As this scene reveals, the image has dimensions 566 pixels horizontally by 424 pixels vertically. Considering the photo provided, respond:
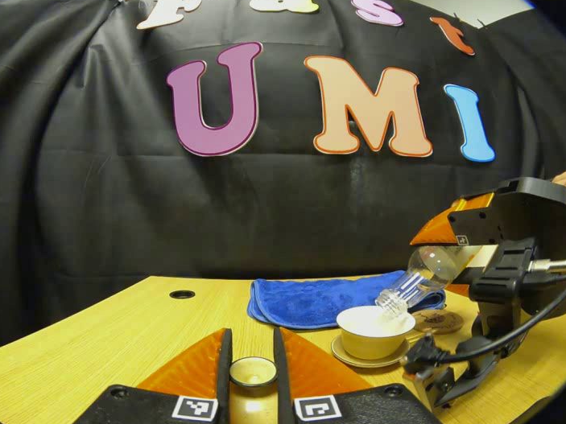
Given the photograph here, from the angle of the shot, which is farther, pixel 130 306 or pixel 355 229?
pixel 355 229

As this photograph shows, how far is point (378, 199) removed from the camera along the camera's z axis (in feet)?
2.034

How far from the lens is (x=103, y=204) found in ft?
1.835

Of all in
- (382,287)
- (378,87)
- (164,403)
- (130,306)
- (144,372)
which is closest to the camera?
(164,403)

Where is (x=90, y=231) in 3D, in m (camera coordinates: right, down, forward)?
(-0.493, 0.054, 0.529)

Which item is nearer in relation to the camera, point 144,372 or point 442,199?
point 144,372

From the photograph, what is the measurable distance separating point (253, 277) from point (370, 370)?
454mm

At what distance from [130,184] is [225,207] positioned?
275mm

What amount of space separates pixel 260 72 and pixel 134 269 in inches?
27.35

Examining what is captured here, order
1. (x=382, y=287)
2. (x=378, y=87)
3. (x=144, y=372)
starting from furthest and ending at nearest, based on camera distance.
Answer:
(x=378, y=87), (x=382, y=287), (x=144, y=372)

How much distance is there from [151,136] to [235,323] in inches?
22.47

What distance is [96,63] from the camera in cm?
52.0

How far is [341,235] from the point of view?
62.6 cm

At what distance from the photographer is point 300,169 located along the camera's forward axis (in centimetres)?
61.2

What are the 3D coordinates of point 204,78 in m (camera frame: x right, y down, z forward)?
(-0.192, -0.396, 0.561)

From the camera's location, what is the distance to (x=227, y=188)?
61.6cm

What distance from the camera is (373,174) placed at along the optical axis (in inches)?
24.20

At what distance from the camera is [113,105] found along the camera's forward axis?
57.2cm

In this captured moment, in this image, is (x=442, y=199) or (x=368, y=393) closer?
(x=368, y=393)

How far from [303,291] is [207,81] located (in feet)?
1.967

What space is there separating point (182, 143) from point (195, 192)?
155mm

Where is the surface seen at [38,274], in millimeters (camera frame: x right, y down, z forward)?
(-626, 183, 420)

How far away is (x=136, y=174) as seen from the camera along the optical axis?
1.974 feet
